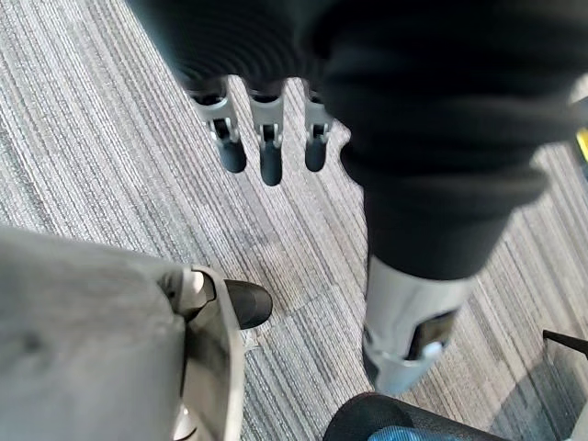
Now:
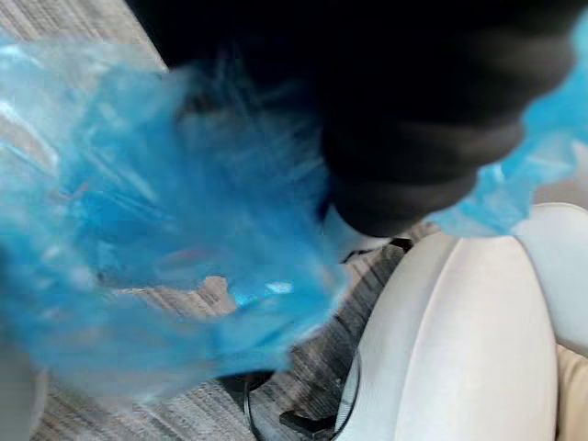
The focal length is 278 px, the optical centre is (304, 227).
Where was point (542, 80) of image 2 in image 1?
on the gripper
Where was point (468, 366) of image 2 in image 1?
out of view
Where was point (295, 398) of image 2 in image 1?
out of view
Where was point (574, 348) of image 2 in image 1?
out of view
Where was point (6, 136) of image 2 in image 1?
out of view
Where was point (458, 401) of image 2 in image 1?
out of view
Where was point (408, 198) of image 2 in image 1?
on the gripper
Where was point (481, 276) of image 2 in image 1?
out of view
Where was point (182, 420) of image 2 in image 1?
out of view
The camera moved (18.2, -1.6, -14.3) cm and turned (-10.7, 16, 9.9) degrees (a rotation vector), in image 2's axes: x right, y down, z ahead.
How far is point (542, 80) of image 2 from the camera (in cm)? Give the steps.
Match in image 1: it moves with the camera, so can't triangulate
Depth: about 4.1 cm
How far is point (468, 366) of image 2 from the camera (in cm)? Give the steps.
Match in image 1: out of view, so can't triangulate
Depth: about 47.3 cm
